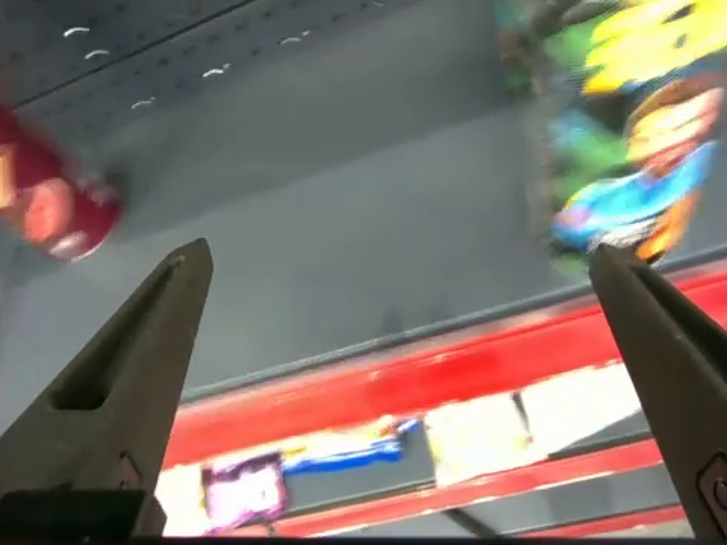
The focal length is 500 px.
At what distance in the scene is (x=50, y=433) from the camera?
0.242 ft

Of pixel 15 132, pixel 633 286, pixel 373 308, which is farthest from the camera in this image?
pixel 15 132

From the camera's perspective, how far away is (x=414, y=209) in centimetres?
29.8

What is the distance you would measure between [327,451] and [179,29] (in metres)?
0.504

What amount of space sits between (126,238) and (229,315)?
138 mm

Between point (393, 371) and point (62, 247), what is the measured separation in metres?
0.282

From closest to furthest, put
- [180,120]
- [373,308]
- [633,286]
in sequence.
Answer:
[633,286] < [373,308] < [180,120]

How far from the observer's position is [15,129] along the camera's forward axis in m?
0.320

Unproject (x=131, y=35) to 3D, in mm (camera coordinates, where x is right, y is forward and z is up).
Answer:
(-190, 409, 194)

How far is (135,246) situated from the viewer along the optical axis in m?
0.373

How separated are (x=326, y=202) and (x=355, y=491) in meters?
0.446

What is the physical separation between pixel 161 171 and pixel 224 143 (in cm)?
6.0

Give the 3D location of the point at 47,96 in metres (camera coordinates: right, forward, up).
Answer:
(-0.280, 0.442, 0.156)

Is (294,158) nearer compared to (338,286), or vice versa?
(338,286)

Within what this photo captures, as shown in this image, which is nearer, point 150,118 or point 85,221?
point 85,221

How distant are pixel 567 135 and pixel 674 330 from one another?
109mm

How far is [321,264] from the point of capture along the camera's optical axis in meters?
0.301

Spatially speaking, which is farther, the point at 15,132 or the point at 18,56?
the point at 18,56

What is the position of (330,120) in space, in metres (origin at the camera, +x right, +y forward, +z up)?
(-0.024, 0.371, 0.113)

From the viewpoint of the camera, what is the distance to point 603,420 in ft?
1.871

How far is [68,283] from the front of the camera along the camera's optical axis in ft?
1.243

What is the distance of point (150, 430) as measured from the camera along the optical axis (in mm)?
92

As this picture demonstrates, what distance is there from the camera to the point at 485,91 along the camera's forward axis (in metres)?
0.330
